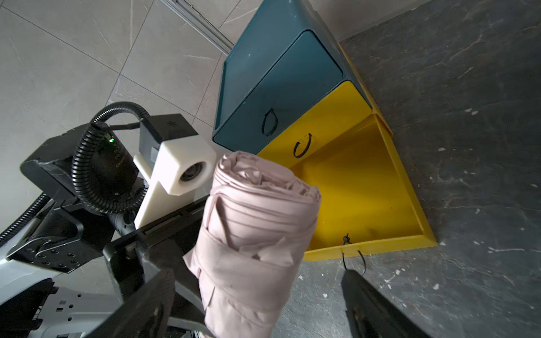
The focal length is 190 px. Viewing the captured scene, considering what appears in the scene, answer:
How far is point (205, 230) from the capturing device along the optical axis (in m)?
0.098

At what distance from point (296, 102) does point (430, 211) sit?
213 mm

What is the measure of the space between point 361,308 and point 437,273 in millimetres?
219

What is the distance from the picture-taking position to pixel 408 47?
1.102ft

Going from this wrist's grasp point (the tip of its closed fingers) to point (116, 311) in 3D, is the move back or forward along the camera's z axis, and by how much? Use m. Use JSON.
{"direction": "back", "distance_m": 0.029}

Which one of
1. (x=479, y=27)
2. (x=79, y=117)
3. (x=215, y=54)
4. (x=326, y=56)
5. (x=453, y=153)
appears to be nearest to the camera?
(x=326, y=56)

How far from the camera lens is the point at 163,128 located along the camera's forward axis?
12.0 centimetres

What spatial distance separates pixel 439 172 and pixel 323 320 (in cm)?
25.5

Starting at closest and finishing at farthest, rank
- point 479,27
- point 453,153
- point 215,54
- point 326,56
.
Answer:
point 326,56, point 453,153, point 479,27, point 215,54

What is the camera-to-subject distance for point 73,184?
140mm

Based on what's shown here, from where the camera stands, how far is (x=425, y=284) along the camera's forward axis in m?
0.220

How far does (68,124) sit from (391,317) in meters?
0.781

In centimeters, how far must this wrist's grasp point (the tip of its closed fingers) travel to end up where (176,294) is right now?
6.2

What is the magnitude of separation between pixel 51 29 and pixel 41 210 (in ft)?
2.043

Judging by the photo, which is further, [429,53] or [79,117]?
[79,117]

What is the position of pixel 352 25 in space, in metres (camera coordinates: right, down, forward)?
(0.225, -0.329, 0.464)

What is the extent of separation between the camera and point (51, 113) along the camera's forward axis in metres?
0.522

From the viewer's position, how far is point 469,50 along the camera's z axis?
265 mm

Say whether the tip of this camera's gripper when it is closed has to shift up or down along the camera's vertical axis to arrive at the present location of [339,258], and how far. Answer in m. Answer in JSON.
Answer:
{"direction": "down", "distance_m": 0.083}

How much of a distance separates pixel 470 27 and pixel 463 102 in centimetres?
11.5

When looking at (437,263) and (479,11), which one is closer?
(437,263)

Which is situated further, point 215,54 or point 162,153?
point 215,54

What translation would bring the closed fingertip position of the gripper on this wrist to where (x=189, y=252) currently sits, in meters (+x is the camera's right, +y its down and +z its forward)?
(-0.044, -0.003, 0.021)

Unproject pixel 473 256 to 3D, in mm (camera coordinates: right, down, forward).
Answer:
(225, 86, 200)

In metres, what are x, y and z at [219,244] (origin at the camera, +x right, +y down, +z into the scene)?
(-0.020, 0.034, 0.094)

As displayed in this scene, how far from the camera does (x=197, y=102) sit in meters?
0.728

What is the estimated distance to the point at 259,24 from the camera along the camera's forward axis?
29.7cm
